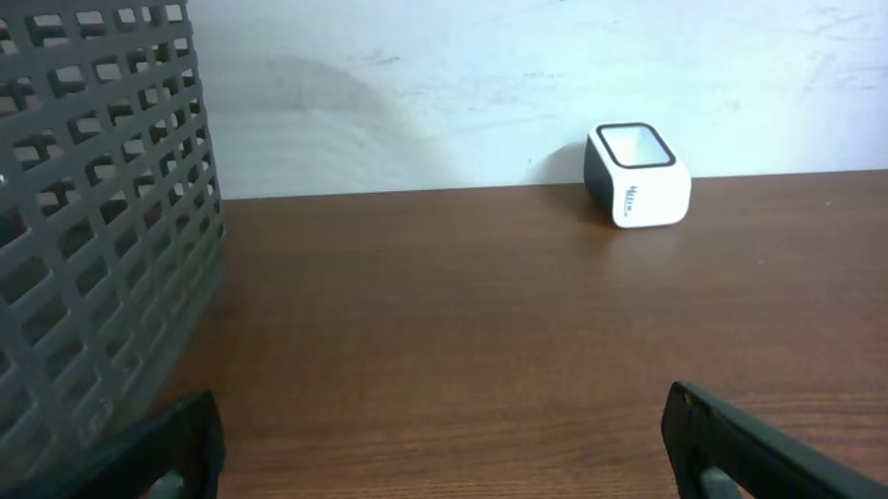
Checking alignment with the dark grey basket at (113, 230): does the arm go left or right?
Left.

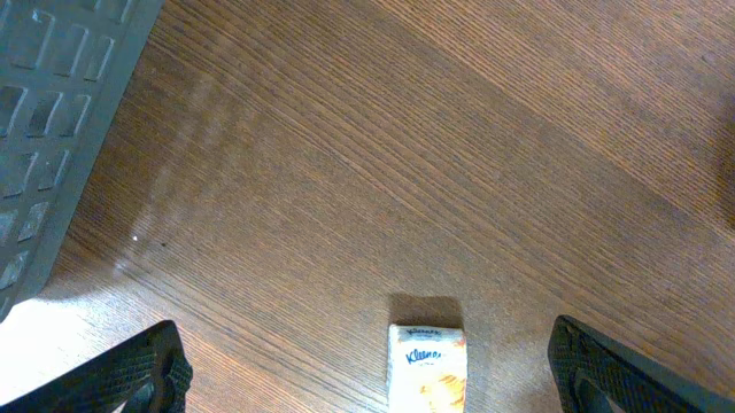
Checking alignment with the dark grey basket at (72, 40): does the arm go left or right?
Left.

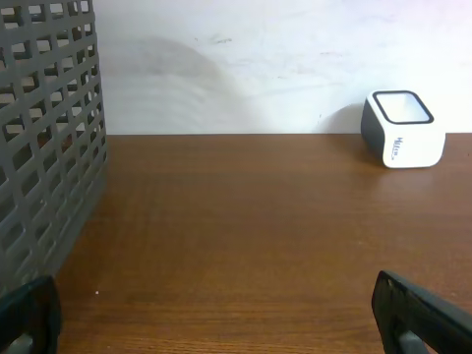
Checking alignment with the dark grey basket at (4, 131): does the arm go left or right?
Left.

